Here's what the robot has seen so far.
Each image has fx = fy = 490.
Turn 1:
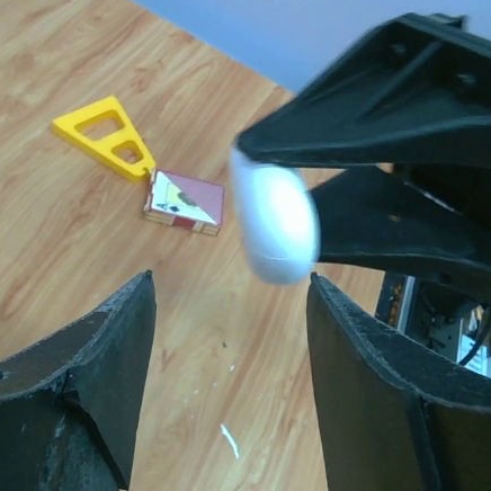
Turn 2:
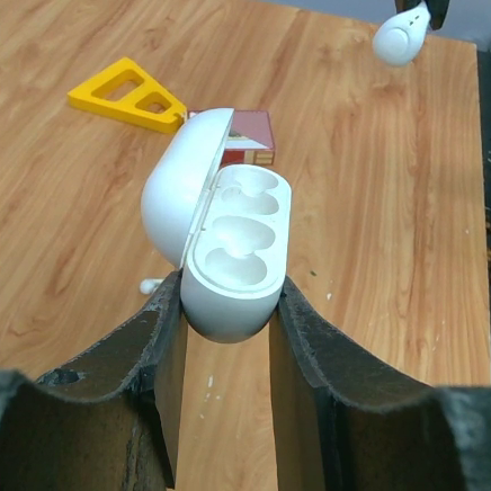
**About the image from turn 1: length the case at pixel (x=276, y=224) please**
1.6 inches

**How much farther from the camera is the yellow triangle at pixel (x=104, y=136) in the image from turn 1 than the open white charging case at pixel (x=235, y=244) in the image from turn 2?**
19.7 inches

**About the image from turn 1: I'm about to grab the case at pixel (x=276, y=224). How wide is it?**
1.0 inches

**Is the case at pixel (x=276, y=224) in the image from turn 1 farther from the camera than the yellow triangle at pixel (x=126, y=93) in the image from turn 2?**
nope

